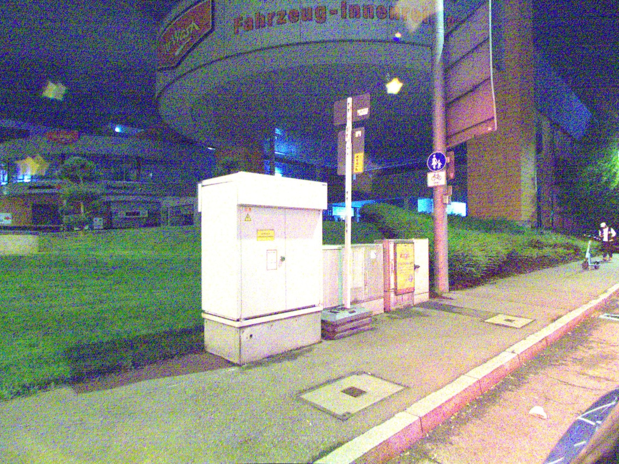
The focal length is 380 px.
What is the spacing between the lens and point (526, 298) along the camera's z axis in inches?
311

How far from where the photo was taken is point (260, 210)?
4042 mm

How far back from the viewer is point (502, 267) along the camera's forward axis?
1267 cm

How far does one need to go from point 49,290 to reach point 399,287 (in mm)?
5421

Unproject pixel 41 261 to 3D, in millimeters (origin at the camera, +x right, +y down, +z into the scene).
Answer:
(-4380, 473, 5974)

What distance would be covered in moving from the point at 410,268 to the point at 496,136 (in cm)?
2240

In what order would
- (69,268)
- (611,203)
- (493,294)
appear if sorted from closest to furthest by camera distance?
(69,268), (493,294), (611,203)

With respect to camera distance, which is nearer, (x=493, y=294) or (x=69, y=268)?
(x=69, y=268)

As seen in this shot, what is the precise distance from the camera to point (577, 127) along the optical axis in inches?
1691

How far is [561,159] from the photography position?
1477 inches

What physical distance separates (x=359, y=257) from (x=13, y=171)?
57.9 m

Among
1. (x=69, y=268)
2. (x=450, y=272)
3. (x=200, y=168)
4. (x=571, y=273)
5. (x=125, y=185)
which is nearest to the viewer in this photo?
(x=69, y=268)

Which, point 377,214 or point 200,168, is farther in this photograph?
point 200,168

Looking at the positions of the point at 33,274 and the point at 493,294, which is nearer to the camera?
the point at 33,274

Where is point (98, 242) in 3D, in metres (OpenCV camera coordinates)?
(-5.69, 0.28, 9.98)

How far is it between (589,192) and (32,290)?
35.4m

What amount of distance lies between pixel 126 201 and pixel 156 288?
6501cm

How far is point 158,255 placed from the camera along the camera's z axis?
846cm

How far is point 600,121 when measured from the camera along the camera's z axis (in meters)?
31.4

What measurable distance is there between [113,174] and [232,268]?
6163cm

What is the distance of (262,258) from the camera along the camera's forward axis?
13.3 ft

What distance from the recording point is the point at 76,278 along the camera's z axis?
5.66m

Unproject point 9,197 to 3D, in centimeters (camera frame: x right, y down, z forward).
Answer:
(-4270, -467, 5164)
